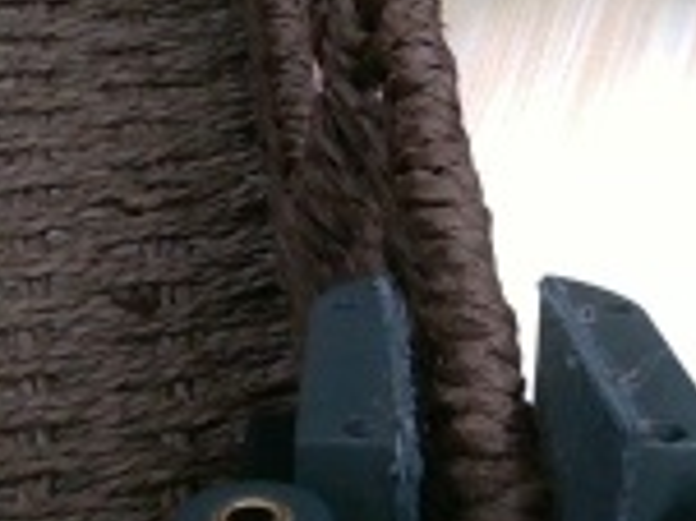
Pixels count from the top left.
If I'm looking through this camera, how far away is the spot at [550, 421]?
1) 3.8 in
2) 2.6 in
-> 1)
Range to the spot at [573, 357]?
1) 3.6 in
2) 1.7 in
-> 1)
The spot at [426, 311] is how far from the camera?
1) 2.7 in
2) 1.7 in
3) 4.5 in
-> 3)
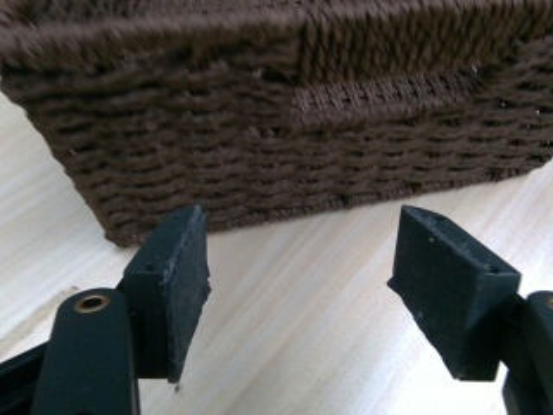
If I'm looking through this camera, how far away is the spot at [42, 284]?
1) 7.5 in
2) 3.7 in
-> 1)
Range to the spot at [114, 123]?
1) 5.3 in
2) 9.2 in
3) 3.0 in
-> 1)
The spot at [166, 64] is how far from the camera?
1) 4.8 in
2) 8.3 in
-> 1)
